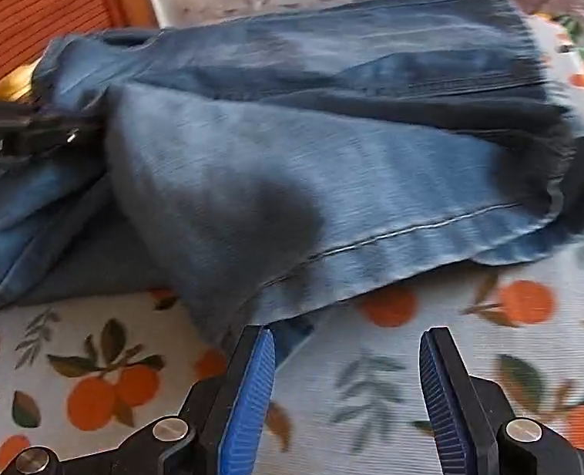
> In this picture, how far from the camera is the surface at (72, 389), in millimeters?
About 185 mm.
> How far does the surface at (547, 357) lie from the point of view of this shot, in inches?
About 5.5 in.
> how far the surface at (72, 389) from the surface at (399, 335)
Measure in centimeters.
About 13.9 cm.
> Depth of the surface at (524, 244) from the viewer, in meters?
About 0.173 m.
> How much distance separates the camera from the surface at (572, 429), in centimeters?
About 11.9 cm.
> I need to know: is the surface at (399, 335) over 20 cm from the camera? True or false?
False.
